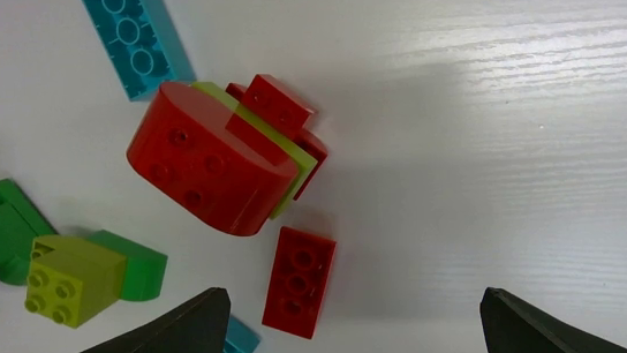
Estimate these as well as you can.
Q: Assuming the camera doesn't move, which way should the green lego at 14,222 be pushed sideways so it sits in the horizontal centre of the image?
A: Right.
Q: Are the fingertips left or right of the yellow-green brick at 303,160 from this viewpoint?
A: Right.
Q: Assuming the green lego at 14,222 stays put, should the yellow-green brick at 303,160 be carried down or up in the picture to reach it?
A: Down.
